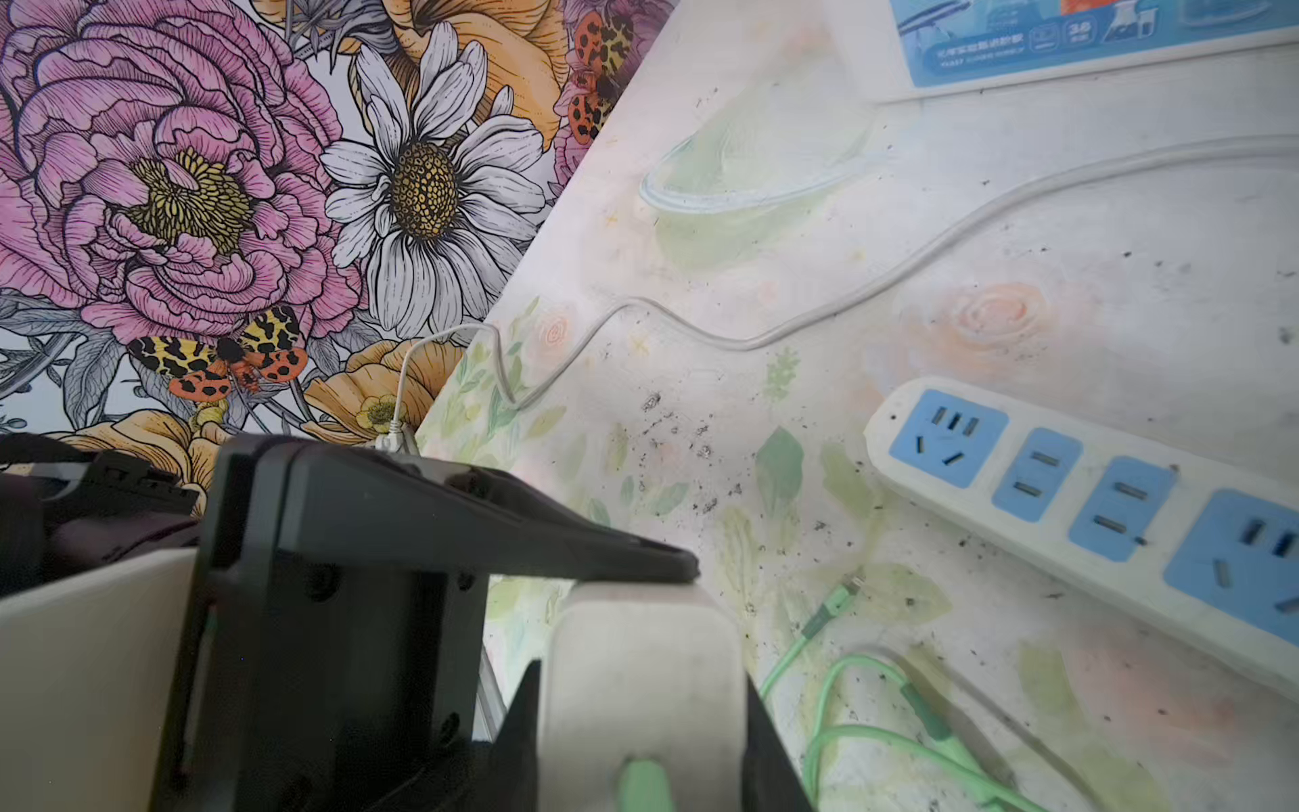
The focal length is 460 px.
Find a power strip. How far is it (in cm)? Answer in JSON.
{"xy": [1170, 531], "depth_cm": 15.1}
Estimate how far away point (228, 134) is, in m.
0.466
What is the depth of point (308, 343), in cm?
57.8
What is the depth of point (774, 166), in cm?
37.0
